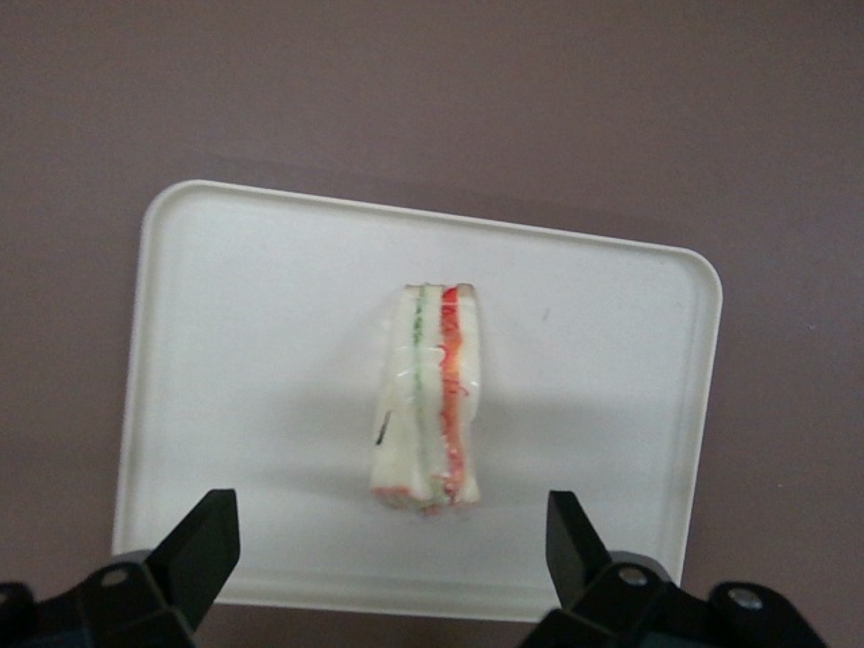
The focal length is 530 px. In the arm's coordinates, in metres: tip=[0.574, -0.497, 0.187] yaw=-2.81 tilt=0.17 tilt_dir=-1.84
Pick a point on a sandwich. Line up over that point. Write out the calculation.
Sandwich: pixel (429, 400)
Where the gripper would land: (390, 414)
Error right in the picture ≈ 0.023 m
Error up in the picture ≈ 0.009 m
Picture right, in the arm's axes = (cos(yaw), sin(yaw)) = (cos(-2.81), sin(-2.81)) = (-0.946, -0.326)
Picture up, in the arm's axes = (-sin(yaw), cos(yaw)) = (0.326, -0.946)
Move = error right × picture right + error up × picture up = 0.023 × (-0.946, -0.326) + 0.009 × (0.326, -0.946) = (-0.019, -0.016) m
New position = tip + move = (0.574, -0.497) + (-0.019, -0.016) = (0.555, -0.513) m
Length of the move = √((-0.019)² + (-0.016)²) = 0.025 m
Lined up before moving (within 0.02 m)? 0.025 ≥ 0.02, so no
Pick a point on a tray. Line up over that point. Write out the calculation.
Tray: pixel (243, 351)
Where the gripper would land: (390, 414)
Error right in the picture ≈ -0.091 m
Error up in the picture ≈ 0.037 m
Picture right, in the arm's axes = (cos(yaw), sin(yaw)) = (cos(-2.81), sin(-2.81)) = (-0.946, -0.326)
Picture up, in the arm's axes = (-sin(yaw), cos(yaw)) = (0.326, -0.946)
Move = error right × picture right + error up × picture up = -0.091 × (-0.946, -0.326) + 0.037 × (0.326, -0.946) = (0.098, -0.005) m
New position = tip + move = (0.574, -0.497) + (0.098, -0.005) = (0.672, -0.502) m
Length of the move = √(0.098² + (-0.005)²) = 0.098 m
Lined up before moving (within 0.02 m)? 0.098 ≥ 0.02, so no
